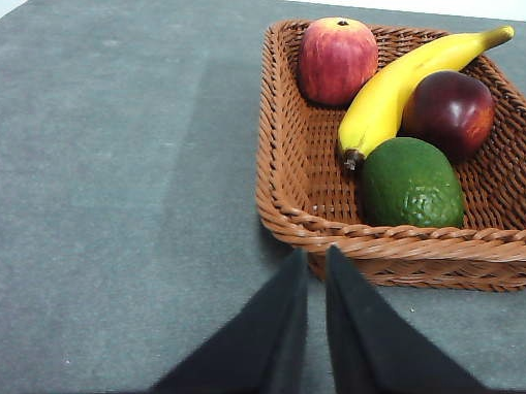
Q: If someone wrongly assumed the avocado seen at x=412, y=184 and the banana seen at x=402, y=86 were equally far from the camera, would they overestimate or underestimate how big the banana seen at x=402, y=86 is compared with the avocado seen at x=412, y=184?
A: Underestimate
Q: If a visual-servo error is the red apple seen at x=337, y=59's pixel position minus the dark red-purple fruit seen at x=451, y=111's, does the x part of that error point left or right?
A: Left
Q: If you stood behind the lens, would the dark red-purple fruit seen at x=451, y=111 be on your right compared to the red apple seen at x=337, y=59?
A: Yes
